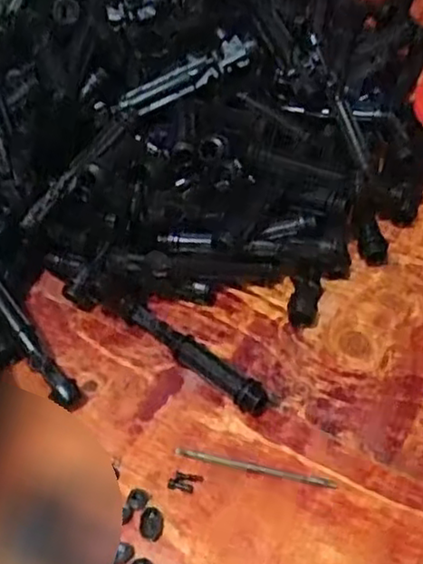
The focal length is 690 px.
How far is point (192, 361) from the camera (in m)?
0.527
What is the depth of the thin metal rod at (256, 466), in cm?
48.7
